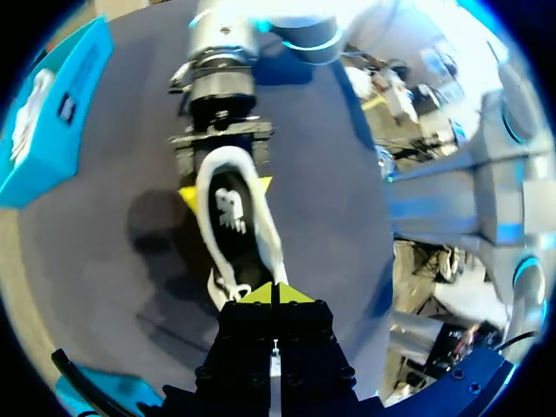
[INFO] range to the shoe @ [234, 217] (cm): 22.8
[INFO] range to pixel [222, 174] (cm): 22.2
[INFO] range to pixel [385, 91] (cm): 156.1
[INFO] range to pixel [168, 295] (cm): 22.7
[INFO] range to pixel [173, 261] (cm): 23.5
[INFO] range to pixel [386, 136] (cm): 155.6
[INFO] pixel [418, 248] vs pixel [267, 170] nearer: pixel [267, 170]
[INFO] Euclidean distance the shoe @ [234, 217] to pixel [168, 295] (cm): 16.7
